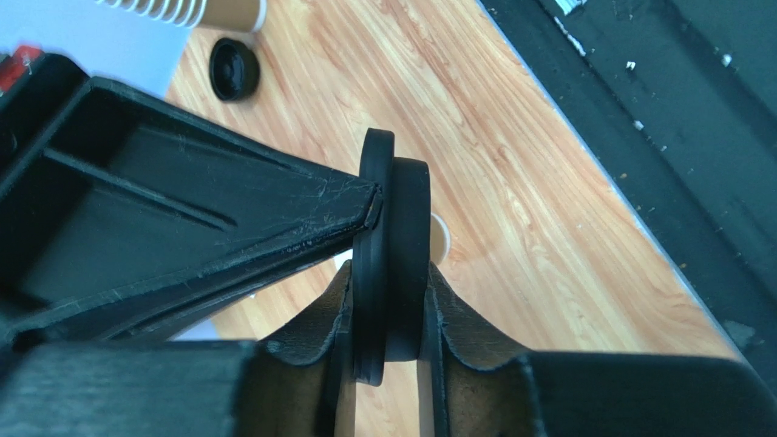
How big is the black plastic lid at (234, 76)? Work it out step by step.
Real size: about 8.0 cm
Edge pixels: (234, 40), (234, 100)
Size in pixels = 100 - 40 = 60 px
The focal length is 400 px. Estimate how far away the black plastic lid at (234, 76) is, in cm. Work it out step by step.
Distance = focal length * real size / size in pixels = 400 * 8.0 / 60 = 53.3 cm
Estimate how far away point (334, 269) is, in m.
0.520
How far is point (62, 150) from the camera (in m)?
0.093
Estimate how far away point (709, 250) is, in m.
0.284
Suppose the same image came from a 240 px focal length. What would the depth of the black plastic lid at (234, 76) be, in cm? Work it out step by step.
Distance = focal length * real size / size in pixels = 240 * 8.0 / 60 = 32.0 cm
